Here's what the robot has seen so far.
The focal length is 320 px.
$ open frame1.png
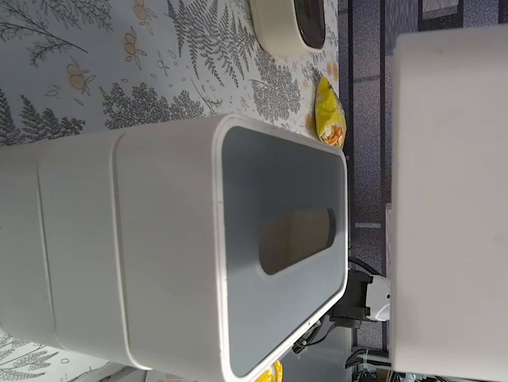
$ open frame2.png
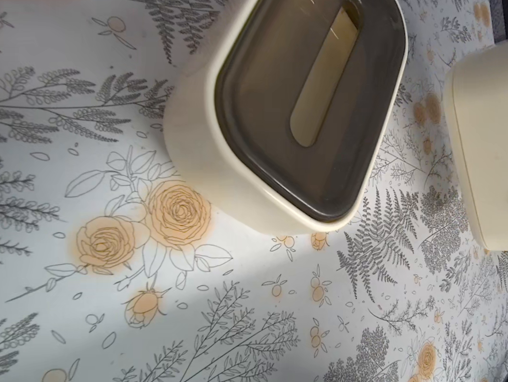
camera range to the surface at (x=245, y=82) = 17.3 centimetres
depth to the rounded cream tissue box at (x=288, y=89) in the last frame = 19.0 centimetres
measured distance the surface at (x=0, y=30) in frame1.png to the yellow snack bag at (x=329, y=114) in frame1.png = 48.4 centimetres
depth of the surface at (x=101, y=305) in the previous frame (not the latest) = 18.3 centimetres
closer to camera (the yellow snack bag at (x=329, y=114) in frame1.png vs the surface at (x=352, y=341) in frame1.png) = the yellow snack bag at (x=329, y=114) in frame1.png
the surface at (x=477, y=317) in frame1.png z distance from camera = 9.1 centimetres
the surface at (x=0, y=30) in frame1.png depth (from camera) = 25.9 centimetres
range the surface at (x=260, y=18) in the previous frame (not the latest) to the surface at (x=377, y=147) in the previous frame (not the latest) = 45.5 centimetres
